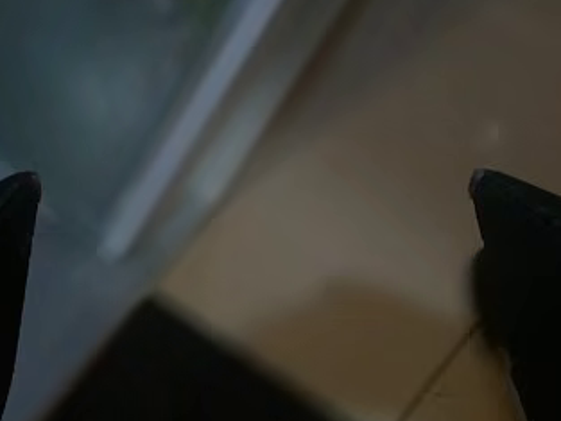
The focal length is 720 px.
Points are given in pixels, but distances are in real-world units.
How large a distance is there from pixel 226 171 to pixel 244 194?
0.135ft

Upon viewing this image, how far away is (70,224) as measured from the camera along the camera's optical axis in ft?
1.477

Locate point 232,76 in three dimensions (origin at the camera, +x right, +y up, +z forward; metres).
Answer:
(-0.026, 0.072, 0.380)

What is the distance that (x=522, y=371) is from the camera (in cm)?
9.9

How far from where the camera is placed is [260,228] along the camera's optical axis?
67.1 centimetres

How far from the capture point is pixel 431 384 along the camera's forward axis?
701 mm

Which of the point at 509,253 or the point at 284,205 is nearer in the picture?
the point at 509,253

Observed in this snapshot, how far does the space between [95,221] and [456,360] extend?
1.279 ft

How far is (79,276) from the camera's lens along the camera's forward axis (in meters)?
0.415

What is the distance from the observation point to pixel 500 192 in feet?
0.345

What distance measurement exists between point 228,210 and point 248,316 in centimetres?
10.5

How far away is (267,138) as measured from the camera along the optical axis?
645 millimetres

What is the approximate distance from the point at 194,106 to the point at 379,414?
429 mm

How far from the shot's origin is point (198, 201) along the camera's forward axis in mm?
601

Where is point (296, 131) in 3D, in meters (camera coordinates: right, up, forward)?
(0.013, 0.071, 0.644)

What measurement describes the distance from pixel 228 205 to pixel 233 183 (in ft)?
0.070

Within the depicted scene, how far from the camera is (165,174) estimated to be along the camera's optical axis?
15.90 inches

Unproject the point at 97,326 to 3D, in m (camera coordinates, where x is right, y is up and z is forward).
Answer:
(-0.099, -0.063, 0.390)
